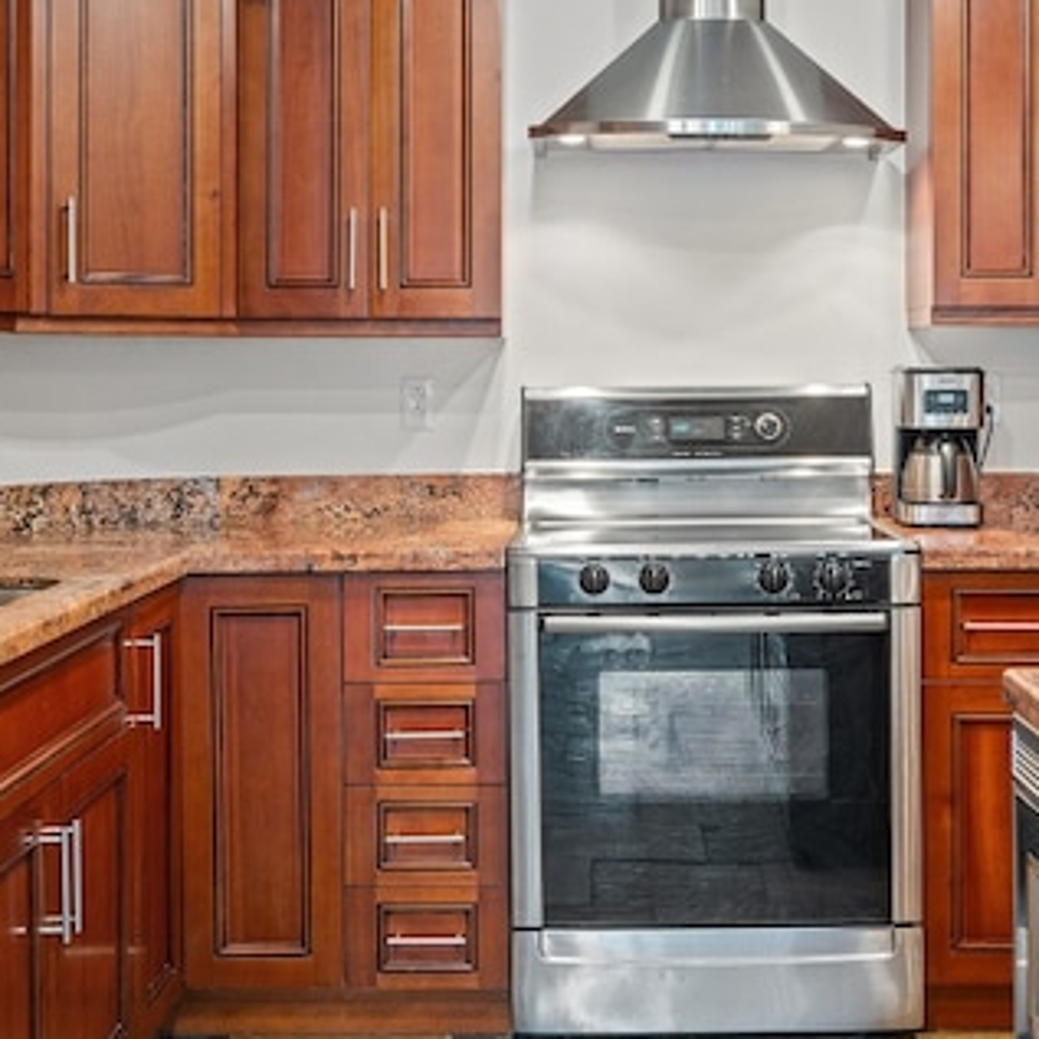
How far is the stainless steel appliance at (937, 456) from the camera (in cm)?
337.5
